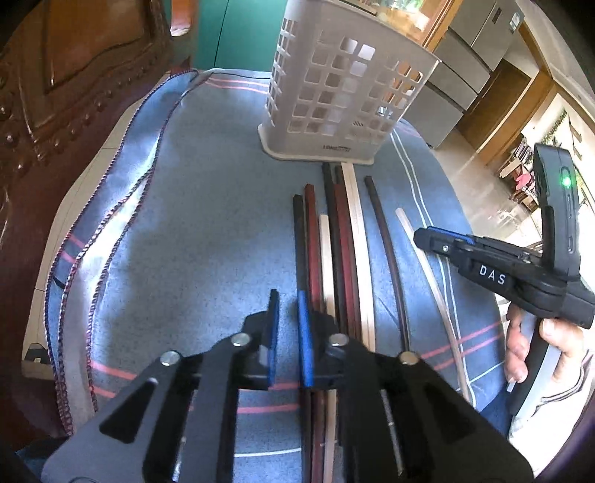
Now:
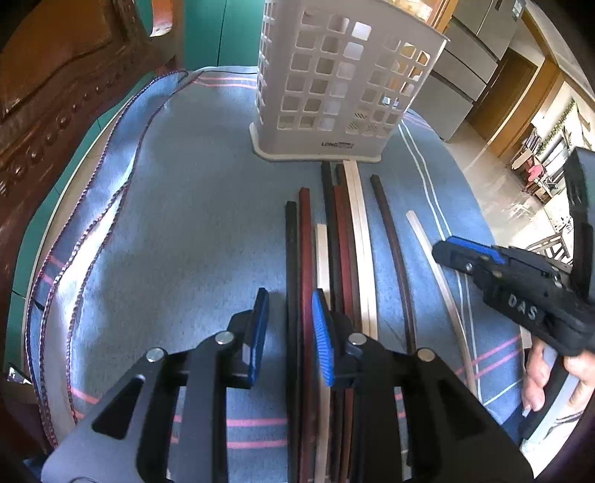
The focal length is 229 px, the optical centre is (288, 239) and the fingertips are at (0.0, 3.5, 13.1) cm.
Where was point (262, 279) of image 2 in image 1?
[276, 258]
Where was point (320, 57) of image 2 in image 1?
[330, 72]
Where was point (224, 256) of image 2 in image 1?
[242, 239]
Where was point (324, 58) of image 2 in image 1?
[333, 74]
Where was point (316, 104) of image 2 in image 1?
[322, 112]
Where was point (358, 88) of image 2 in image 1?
[359, 100]
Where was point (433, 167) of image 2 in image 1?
[420, 170]
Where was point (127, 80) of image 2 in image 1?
[152, 74]
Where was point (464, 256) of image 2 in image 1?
[442, 240]
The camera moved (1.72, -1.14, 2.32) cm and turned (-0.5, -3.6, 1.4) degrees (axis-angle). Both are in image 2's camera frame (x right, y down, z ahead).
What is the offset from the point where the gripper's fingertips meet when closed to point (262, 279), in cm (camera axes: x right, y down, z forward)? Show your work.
In image 1: (276, 258)
Lens distortion: small
Corrected for the turn = (276, 258) rotated by (0.5, 3.6, -1.4) degrees = (291, 256)
Parallax in x = 291 - 262 = 29 px
Pixels from centre = 291 - 288 = 3 px
Depth = (focal length × move right - pixels from centre × move ahead) / parallax = (229 × 1.72 - 3 × 2.32) / 29 = (393.88 - 6.96) / 29 = 386.92 / 29 = 13.3 cm
Right of the camera = (x - centre x) × depth / focal length = (262 - 288) × 13.3 / 229 = -1.5 cm
Down from the camera = (y - centre y) × depth / focal length = (279 - 239) × 13.3 / 229 = 2.3 cm
Offset = (right, down, depth) - fingertips = (-1.5, 2.3, 13.3) - (0.0, 3.5, 13.1) = (-1.5, -1.2, 0.2) cm
Would the fingertips close on that exact spot? maybe
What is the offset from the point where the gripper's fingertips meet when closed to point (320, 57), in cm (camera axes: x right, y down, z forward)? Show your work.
In image 1: (330, 72)
Lens distortion: too large to triangulate
Depth by eye ≈ 11.5 cm
Right of the camera ≈ 2.1 cm
Down from the camera ≈ -12.2 cm
Offset = (right, down, depth) - fingertips = (2.1, -12.2, 11.5) - (0.0, 3.5, 13.1) = (2.1, -15.7, -1.6) cm
Would the fingertips close on that exact spot? no
